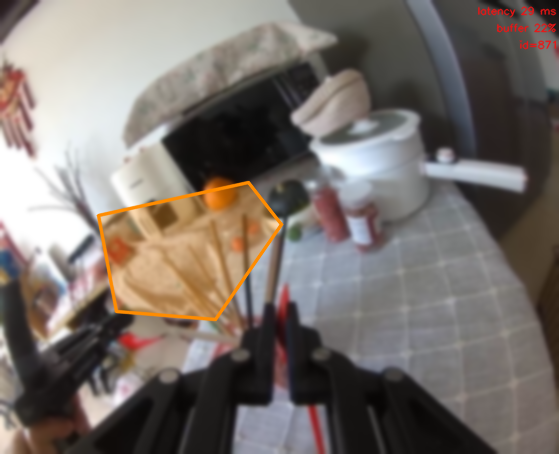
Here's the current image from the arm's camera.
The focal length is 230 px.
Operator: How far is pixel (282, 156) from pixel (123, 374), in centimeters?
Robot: 125.5
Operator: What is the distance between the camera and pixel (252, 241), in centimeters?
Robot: 60.2
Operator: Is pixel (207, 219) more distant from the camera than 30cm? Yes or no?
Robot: yes
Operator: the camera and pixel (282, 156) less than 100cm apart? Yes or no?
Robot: yes
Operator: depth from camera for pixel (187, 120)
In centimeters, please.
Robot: 51.4
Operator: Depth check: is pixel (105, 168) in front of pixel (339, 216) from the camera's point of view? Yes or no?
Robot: no
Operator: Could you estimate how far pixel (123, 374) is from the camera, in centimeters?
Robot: 81.0
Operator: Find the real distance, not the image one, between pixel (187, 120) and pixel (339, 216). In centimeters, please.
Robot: 43.7
